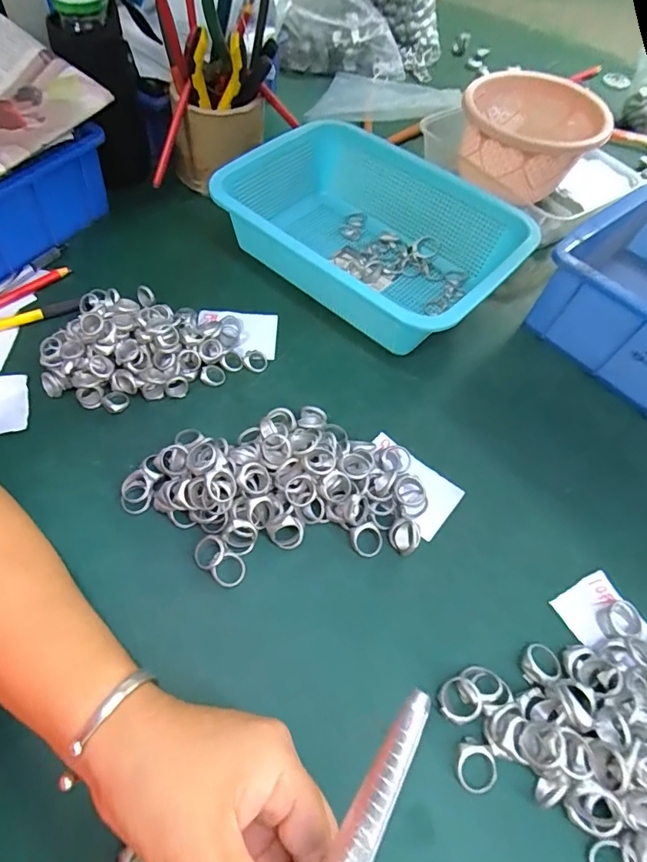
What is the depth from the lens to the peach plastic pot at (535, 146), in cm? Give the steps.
Edge pixels: (462, 134), (612, 134)
True size across the view ≈ 16.5 cm
Size in pixels = 612 − 462 = 150 px
Focal length ≈ 480 px
Depth = focal length × true size ÷ size in pixels = 480 × 16.5 ÷ 150 = 52.8 cm
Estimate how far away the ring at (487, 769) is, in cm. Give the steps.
Edge pixels: (472, 739), (472, 794)
True size across the view ≈ 3.1 cm
Size in pixels = 794 − 739 = 55 px
Depth = focal length × true size ÷ size in pixels = 480 × 3.1 ÷ 55 = 27.1 cm
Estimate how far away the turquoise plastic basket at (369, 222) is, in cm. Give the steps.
Edge pixels: (246, 153), (474, 309)
True size across the view ≈ 27.1 cm
Size in pixels = √((474 − 246)² + (309 − 153)²) = 276 px
Depth = focal length × true size ÷ size in pixels = 480 × 27.1 ÷ 276 = 47.1 cm
